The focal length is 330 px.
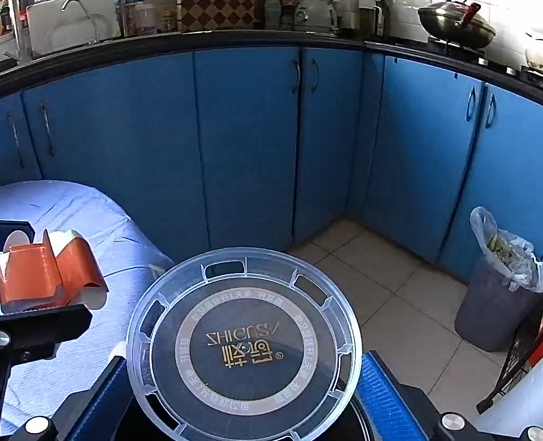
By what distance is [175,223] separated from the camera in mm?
814

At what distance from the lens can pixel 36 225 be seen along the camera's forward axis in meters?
0.303

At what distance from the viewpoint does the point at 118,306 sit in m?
0.211

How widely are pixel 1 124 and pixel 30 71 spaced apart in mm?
108

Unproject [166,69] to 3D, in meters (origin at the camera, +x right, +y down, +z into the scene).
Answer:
(-0.214, -0.331, 0.626)

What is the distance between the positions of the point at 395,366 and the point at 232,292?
87.0 centimetres

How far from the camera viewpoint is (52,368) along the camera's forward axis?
6.33 inches

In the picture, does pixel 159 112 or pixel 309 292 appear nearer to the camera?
pixel 309 292

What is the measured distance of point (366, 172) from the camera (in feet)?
4.198

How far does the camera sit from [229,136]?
82.7 cm

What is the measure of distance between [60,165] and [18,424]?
21.45 inches

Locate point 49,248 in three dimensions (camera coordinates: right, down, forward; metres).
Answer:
(-0.103, 0.010, 0.128)

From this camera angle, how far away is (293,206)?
1.146 metres

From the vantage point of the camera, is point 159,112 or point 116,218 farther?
point 159,112

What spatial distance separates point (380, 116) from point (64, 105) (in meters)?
1.019

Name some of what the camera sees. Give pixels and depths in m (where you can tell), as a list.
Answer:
- clear round lid (243,352)
- grey lined bin (499,291): 0.758 m
- blue cabinets (245,146): 0.880 m

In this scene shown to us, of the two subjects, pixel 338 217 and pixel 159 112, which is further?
pixel 338 217

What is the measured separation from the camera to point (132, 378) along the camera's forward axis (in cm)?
10.3
